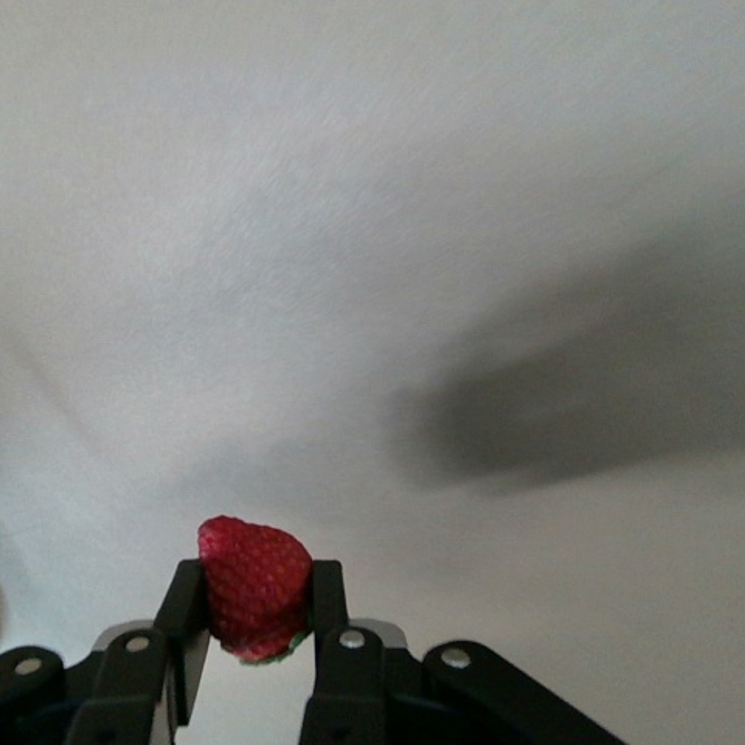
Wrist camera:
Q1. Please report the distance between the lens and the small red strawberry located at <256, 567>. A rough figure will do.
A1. It's roughly 14 cm from the lens.

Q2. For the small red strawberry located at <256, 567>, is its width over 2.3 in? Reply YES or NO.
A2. NO

